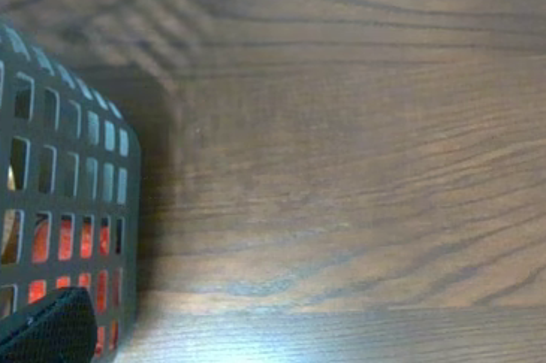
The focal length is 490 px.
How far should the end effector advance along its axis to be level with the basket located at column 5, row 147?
About 5.3 inches
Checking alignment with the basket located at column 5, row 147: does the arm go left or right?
Left
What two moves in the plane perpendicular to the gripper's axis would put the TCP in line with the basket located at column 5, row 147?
Left by 6.3 inches / down by 0.8 inches
